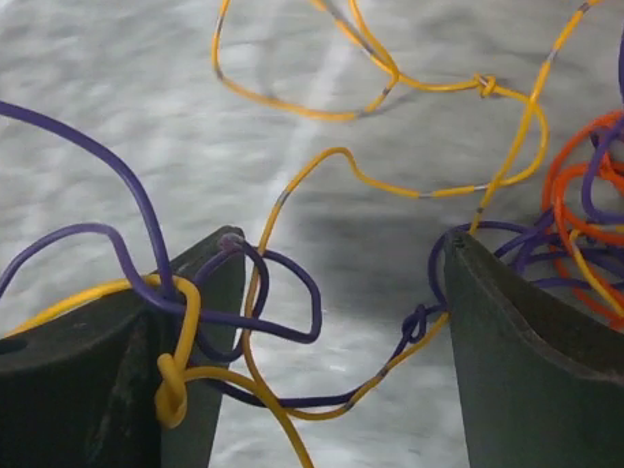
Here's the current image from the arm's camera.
Question: Check whether the end effector's approach axis comes within 3 cm of the small knot at <488, 83>. (yes/no)
Answer: no

Question: From the tips of the fingers, how far forward along the approach axis is the small knot at <488, 83>?
Answer: approximately 3.6 cm

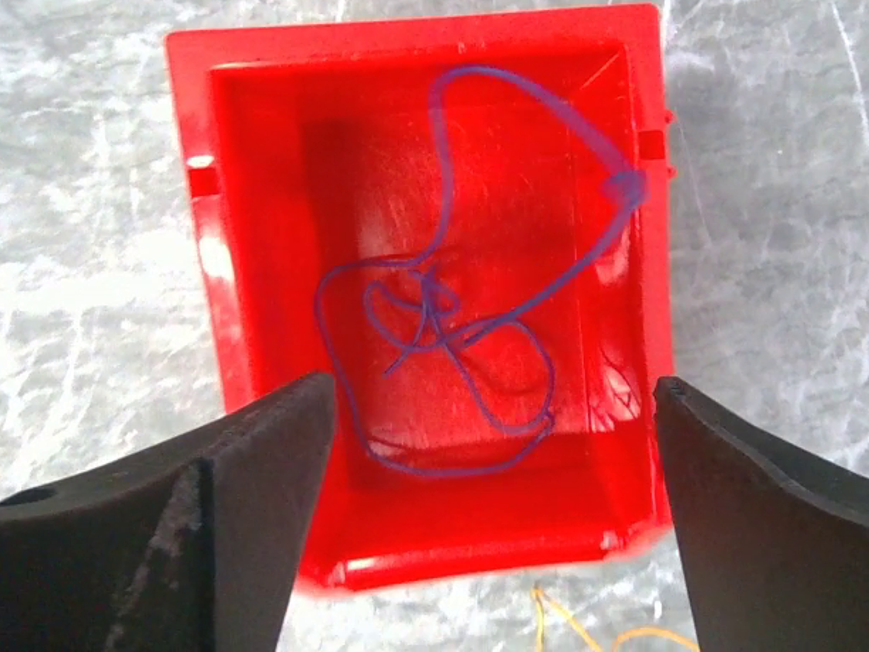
Question: Check whether the end effector's approach axis comes within 3 cm of the red bin at <301, 98>. (yes/no)
Answer: no

Question: From the tips of the fingers, how far forward along the approach axis is the red bin at <301, 98>?
Answer: approximately 7.6 cm

